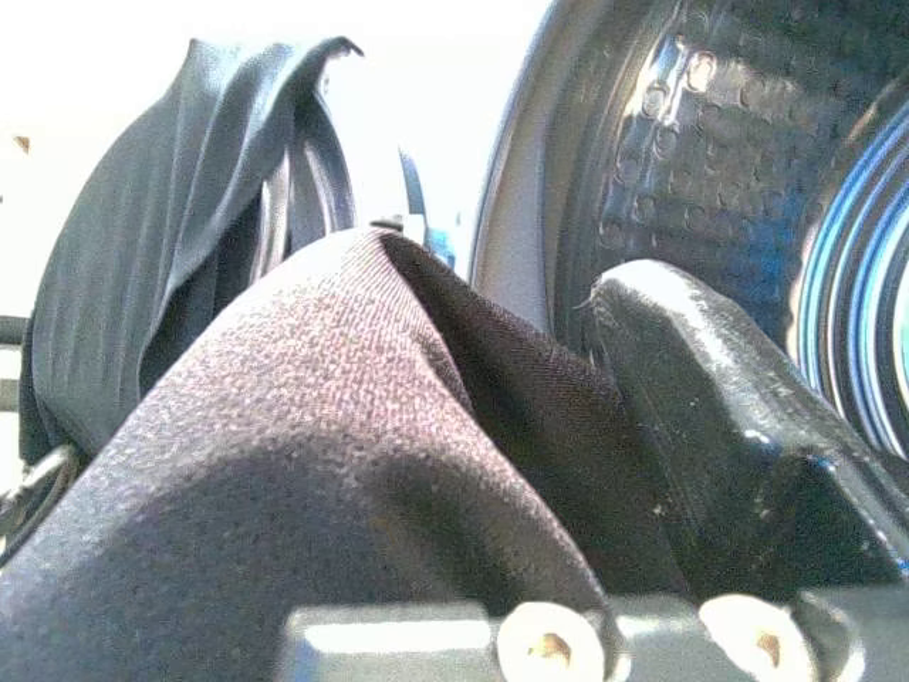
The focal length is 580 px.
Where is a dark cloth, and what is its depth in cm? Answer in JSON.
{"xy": [367, 436], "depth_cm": 6.1}
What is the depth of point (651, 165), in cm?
47.7
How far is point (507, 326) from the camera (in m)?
0.094
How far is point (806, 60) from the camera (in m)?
0.475
